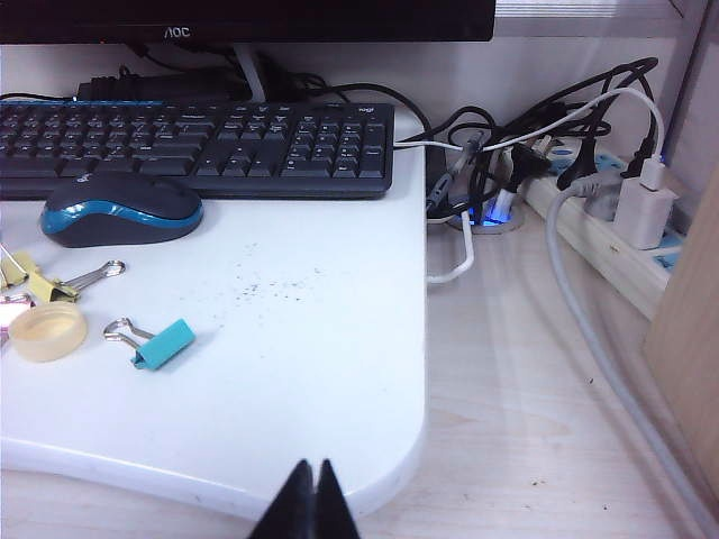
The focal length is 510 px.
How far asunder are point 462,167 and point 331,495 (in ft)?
1.331

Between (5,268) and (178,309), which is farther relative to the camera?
(5,268)

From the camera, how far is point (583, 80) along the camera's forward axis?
539 mm

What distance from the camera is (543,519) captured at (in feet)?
0.778

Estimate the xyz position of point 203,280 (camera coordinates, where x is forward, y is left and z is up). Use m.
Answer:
(0.297, 0.094, -0.007)

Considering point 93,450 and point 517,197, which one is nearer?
point 93,450

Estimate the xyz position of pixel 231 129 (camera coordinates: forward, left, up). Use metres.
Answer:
(0.426, 0.111, 0.115)

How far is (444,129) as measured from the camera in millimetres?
512

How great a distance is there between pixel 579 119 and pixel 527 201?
0.102 metres

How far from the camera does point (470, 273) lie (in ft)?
1.318

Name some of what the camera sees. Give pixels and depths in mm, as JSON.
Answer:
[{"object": "teal clip", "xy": [161, 344], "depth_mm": 235}, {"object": "power strip", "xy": [616, 257], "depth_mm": 372}, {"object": "mouse", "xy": [118, 210], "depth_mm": 315}]

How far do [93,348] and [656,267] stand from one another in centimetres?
34.4

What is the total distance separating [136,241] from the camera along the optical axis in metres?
0.329

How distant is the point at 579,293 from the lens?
37.9 centimetres

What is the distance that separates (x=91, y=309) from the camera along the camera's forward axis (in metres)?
0.277

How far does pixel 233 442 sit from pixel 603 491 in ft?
0.583

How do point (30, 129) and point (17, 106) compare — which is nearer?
point (30, 129)

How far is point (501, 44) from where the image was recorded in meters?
0.529
